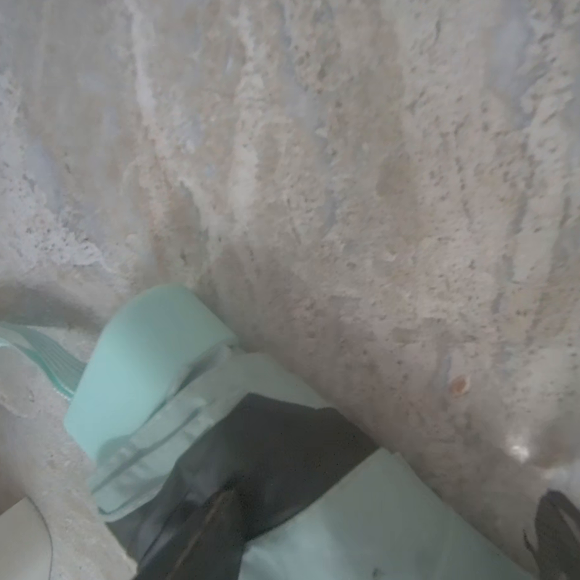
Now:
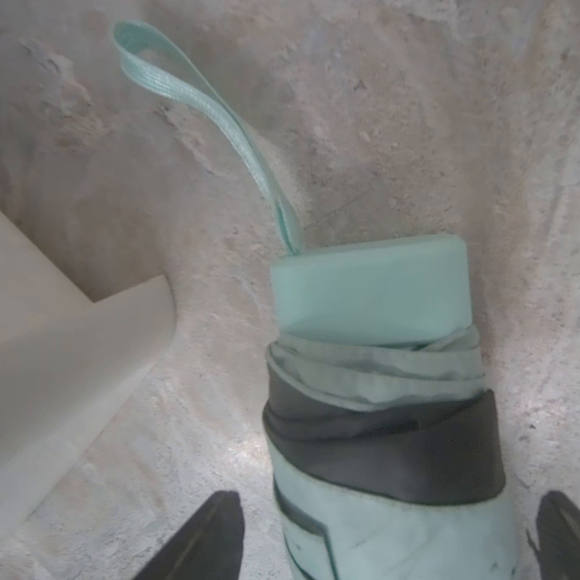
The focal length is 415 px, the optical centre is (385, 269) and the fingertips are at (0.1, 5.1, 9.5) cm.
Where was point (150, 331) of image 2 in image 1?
[30, 540]
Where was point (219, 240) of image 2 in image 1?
[45, 463]
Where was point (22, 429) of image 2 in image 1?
out of view
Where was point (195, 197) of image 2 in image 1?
[19, 437]
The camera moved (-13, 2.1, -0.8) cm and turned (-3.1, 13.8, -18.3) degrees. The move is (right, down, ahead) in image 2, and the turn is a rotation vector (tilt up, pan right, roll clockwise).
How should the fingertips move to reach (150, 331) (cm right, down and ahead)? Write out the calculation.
In image 1: (30, 540)
Lens distortion: small
Corrected for the turn = (30, 540) rotated by (3.1, -13.8, 18.3) degrees = (-272, 413)
Disparity in x = -272 - 150 = -422 px
Pixels from centre = -272 - 385 = -657 px
Depth = (focal length * move right - pixels from centre * move ahead) / disparity = (415 * (-13) - (-657) * (-0.8)) / (-422) = (-5395 - 525.6) / (-422) = -5920.6 / (-422) = 14.0 cm
Right of the camera: about -7.9 cm
Down from the camera: about 1.9 cm
Offset = (right, down, depth) - fingertips = (-7.9, 1.9, 14.0) - (0.1, 5.1, 9.5) = (-8.0, -3.2, 4.5) cm
Would the fingertips close on that exact spot? no
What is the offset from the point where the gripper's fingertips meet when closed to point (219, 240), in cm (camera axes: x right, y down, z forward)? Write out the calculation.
In image 1: (45, 463)
Lens distortion: small
Corrected for the turn = (45, 463) rotated by (3.1, -13.8, 18.3) degrees = (-217, 324)
Disparity in x = -217 - 219 = -436 px
Pixels from centre = -217 - 385 = -602 px
Depth = (focal length * move right - pixels from centre * move ahead) / disparity = (415 * (-13) - (-602) * (-0.8)) / (-436) = (-5395 - 481.6) / (-436) = -5876.6 / (-436) = 13.5 cm
Right of the camera = (x - centre x) * depth / focal length = (219 - 385) * 13.5 / 415 = -5.4 cm
Down from the camera = (y - centre y) * depth / focal length = (240 - 269) * 13.5 / 415 = -0.9 cm
Offset = (right, down, depth) - fingertips = (-5.4, -0.9, 13.5) - (0.1, 5.1, 9.5) = (-5.5, -6.0, 4.0) cm
Would the fingertips close on that exact spot? no
